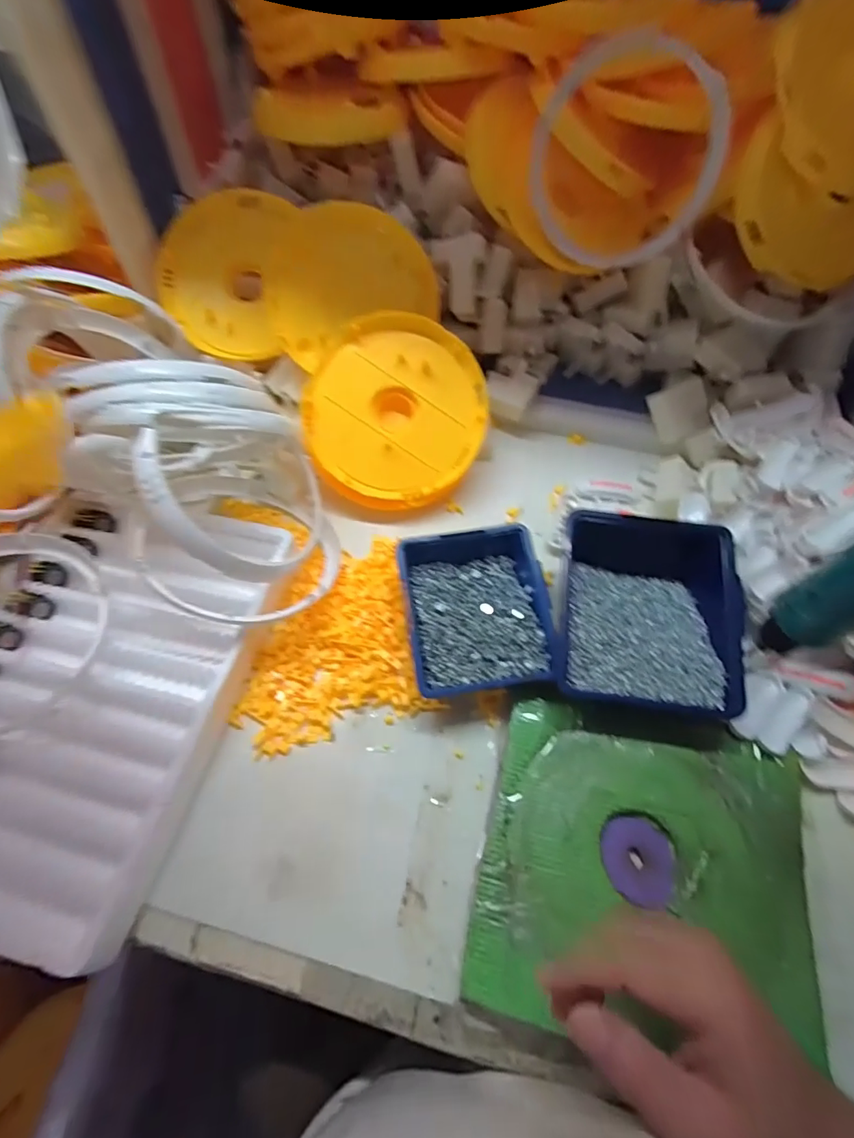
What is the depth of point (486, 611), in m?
0.41
